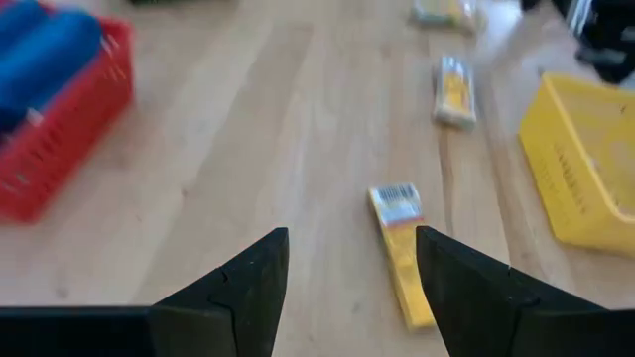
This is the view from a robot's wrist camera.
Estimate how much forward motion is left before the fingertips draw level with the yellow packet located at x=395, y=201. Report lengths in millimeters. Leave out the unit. 110
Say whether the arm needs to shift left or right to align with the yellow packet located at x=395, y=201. right
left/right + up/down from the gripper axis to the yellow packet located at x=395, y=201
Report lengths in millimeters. right by 42, then down by 34
